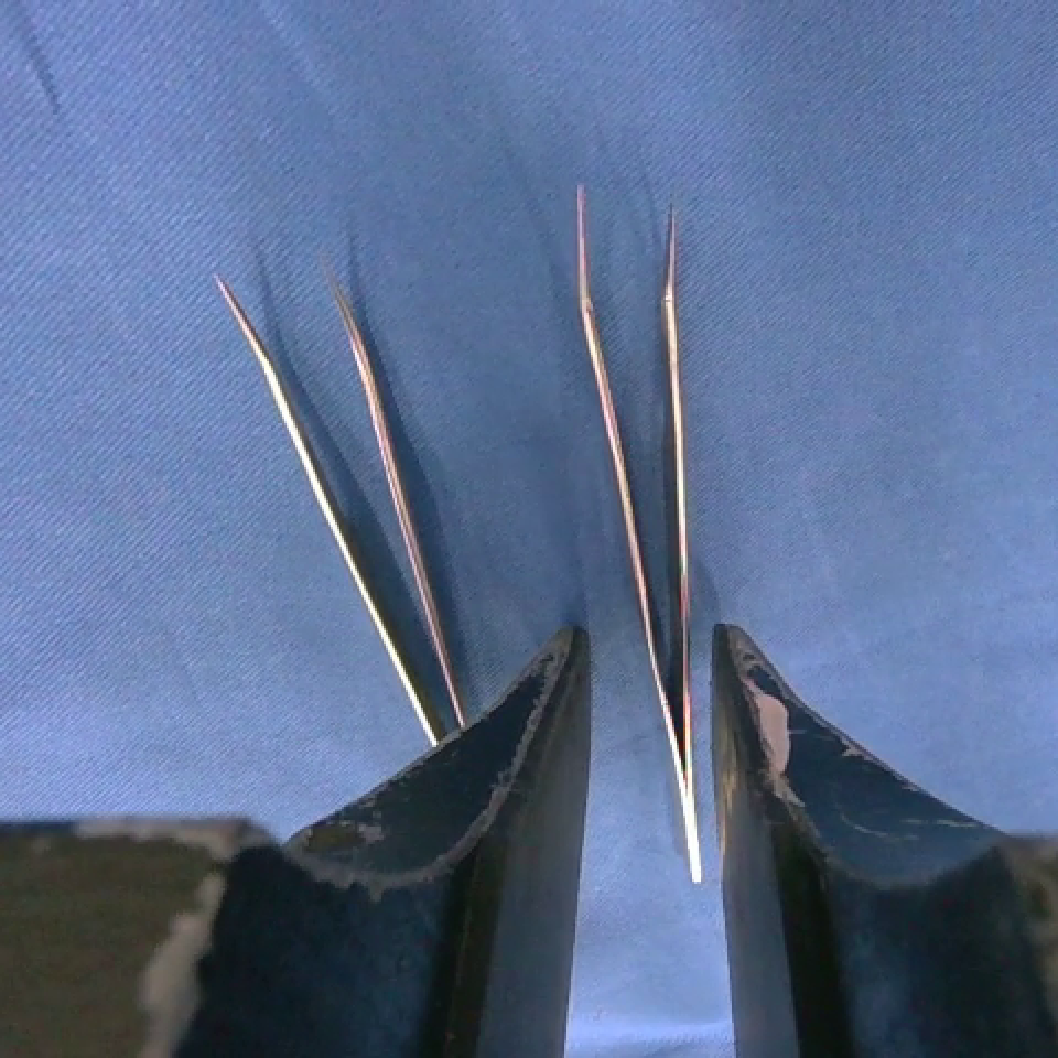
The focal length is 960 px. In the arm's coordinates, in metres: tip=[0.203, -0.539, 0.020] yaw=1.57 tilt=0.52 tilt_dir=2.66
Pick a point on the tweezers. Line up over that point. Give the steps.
Tweezers: at (439, 706)
Spot straight below the gripper: (644, 648)
Offset right in the image ≈ -0.032 m
Offset up in the image ≈ -0.006 m
Image right, in the arm's axes = (cos(yaw), sin(yaw)) = (cos(1.57), sin(1.57)) = (0.001, 1.000)
Image up, in the arm's axes = (-sin(yaw), cos(yaw)) = (-1.000, 0.001)
Move = offset right * image right + offset up * image up = -0.032 * (0.001, 1.000) + (-0.006) * (-1.000, 0.001) = (0.006, -0.032) m
Goal = tip + move = (0.203, -0.539) + (0.006, -0.032) = (0.209, -0.571) m
Distance to move = sqrt(0.006^2 + (-0.032)^2) = 0.033 m
Lined up before moving (within 0.02 m)? 0.033 >= 0.02, so no
